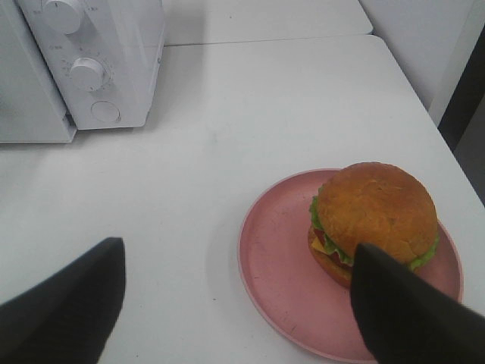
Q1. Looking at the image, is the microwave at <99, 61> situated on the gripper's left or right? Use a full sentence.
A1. Horizontally, the microwave at <99, 61> is offset from the gripper to the left.

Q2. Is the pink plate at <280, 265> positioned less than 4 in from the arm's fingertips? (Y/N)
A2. N

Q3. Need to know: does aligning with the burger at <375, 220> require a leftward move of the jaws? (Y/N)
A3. N

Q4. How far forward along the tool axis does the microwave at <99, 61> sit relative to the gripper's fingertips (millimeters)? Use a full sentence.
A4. The gripper's remaining advance to be level with the microwave at <99, 61> is 365 mm.

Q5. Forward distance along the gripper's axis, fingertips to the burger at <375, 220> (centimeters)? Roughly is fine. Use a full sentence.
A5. Counting only the direction the gripper points, the burger at <375, 220> is ahead of the jaw tips by 15 cm.

